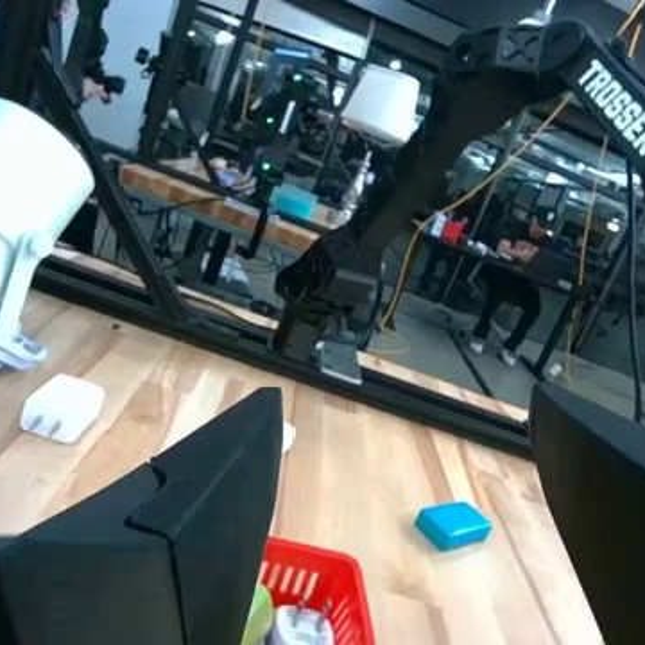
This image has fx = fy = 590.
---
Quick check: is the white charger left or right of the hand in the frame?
Left.
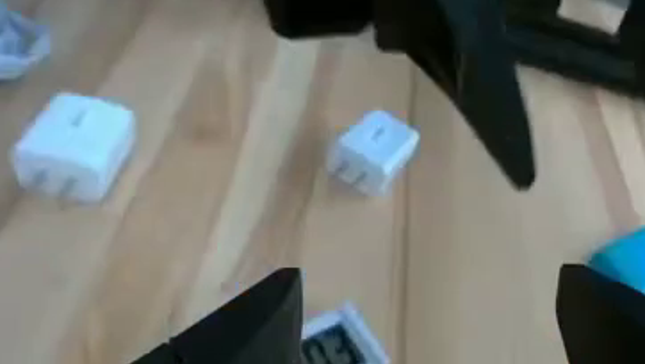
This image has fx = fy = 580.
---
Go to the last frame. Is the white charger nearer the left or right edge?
Left.
